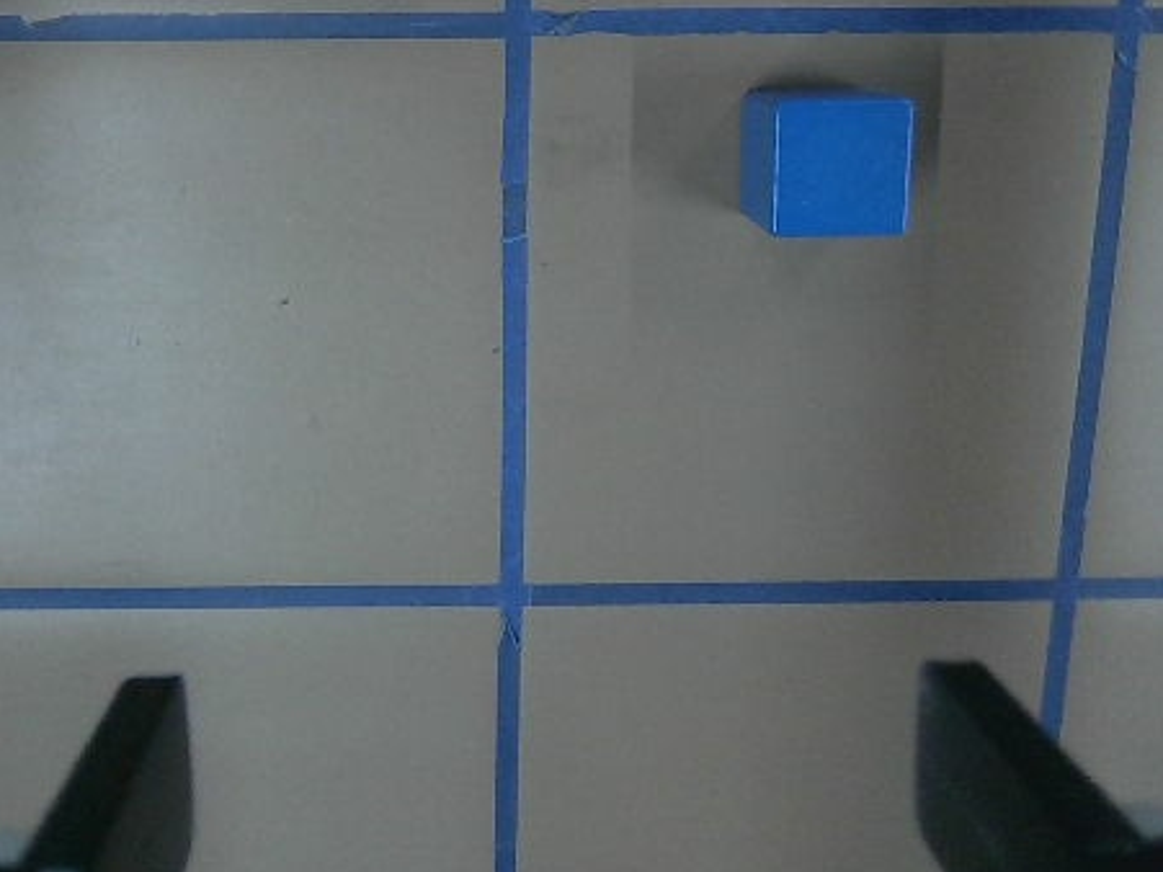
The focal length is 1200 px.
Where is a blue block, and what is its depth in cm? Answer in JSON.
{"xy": [826, 153], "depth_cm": 42.2}
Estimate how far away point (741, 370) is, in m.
0.491
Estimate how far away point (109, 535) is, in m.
0.503
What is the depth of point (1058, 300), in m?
0.486
